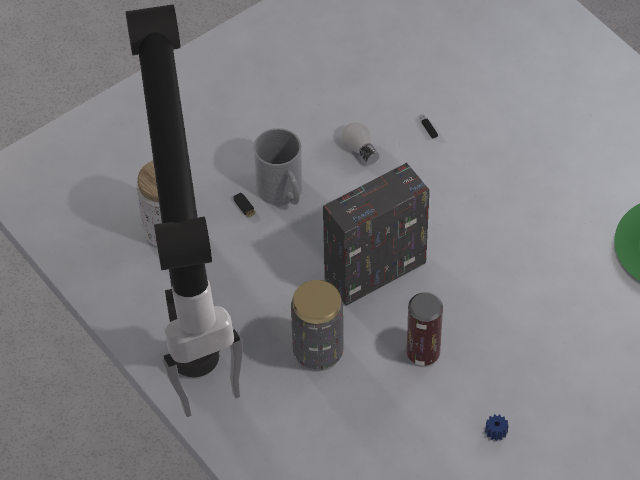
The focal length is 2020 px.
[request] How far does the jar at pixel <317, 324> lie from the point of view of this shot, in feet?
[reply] 10.0 ft
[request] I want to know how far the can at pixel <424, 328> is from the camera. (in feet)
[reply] 10.1 ft
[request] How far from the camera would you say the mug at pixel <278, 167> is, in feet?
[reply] 10.7 ft
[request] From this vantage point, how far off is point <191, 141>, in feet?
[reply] 11.3 ft
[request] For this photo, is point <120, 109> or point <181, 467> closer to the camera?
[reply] point <120, 109>
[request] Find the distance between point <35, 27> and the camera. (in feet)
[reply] 15.6 ft
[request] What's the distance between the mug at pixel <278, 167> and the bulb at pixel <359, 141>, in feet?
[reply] 0.6 ft
